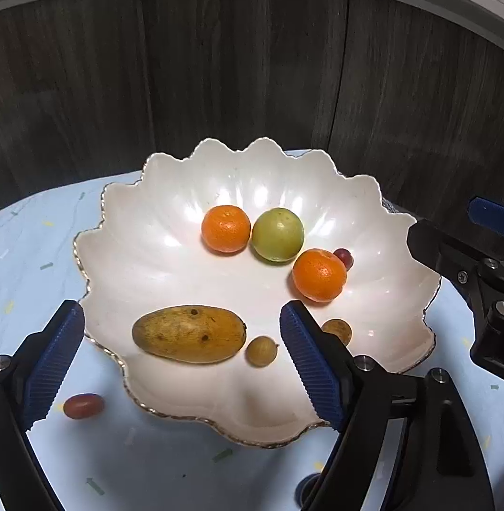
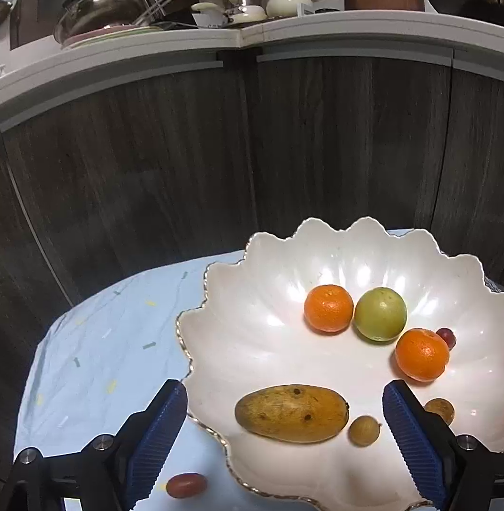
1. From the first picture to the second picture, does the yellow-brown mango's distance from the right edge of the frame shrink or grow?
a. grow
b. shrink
b
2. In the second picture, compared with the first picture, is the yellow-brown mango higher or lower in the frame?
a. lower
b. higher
a
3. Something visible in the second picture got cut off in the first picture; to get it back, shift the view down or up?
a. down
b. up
b
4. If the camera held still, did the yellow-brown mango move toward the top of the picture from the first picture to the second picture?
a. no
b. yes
a
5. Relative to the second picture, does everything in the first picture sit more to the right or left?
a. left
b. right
a
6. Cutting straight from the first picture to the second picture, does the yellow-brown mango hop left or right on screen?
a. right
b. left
a
